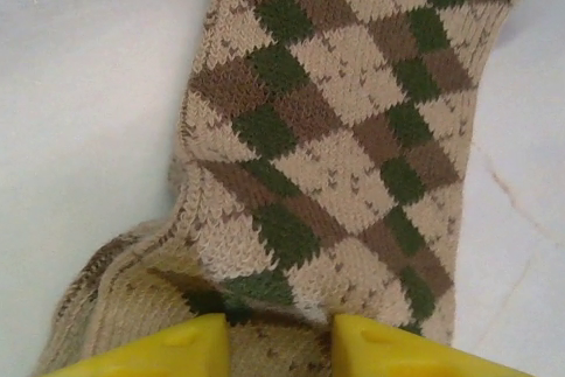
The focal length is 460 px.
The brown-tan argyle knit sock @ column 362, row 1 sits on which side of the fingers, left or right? Right.
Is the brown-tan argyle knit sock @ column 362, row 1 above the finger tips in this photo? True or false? True.
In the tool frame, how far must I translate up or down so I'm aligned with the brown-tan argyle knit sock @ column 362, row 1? 6.0 centimeters up.
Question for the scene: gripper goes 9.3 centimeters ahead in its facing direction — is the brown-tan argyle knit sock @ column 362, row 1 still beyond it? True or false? False.
